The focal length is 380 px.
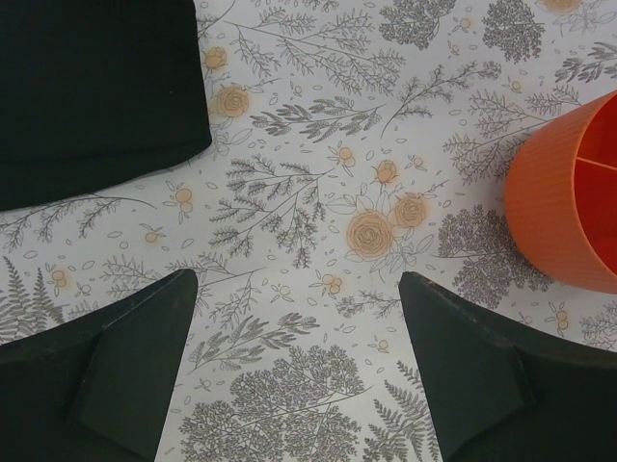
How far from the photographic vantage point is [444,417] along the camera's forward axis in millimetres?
106

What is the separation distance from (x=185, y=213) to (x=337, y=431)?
21.9 cm

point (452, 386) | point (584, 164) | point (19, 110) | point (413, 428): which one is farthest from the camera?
point (413, 428)

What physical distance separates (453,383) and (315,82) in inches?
11.07

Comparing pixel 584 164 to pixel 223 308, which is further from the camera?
pixel 223 308

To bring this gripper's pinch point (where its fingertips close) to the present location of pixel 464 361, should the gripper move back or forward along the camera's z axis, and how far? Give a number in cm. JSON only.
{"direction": "back", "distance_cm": 5.6}

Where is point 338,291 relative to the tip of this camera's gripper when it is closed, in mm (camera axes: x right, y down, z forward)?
(33, 29, 167)

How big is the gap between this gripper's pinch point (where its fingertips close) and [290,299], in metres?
0.167

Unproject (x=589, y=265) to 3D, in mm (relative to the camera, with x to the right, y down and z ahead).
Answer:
(190, 20, 246)

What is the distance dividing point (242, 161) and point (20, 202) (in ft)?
0.577

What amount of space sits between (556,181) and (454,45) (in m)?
0.162

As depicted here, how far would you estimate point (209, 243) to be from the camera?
1.014 ft

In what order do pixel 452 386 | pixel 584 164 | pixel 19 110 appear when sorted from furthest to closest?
pixel 19 110 > pixel 584 164 > pixel 452 386

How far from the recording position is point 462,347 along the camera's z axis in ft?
0.309

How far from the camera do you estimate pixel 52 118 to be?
285mm

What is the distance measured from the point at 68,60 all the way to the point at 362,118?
237mm

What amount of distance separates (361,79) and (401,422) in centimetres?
29.4

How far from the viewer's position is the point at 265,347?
0.309 meters

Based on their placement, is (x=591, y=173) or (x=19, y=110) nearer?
(x=591, y=173)

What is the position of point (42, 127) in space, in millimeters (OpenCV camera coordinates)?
(-197, -82, 285)

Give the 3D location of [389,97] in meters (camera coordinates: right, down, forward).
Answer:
(0.077, -0.119, 0.327)

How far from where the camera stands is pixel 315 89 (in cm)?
32.2

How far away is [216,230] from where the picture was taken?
0.310m

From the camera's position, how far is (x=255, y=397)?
1.006ft

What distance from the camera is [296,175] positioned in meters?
0.317

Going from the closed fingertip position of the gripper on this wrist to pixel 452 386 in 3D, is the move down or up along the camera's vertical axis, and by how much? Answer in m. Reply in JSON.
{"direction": "down", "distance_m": 0.023}

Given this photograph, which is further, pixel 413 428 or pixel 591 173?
pixel 413 428
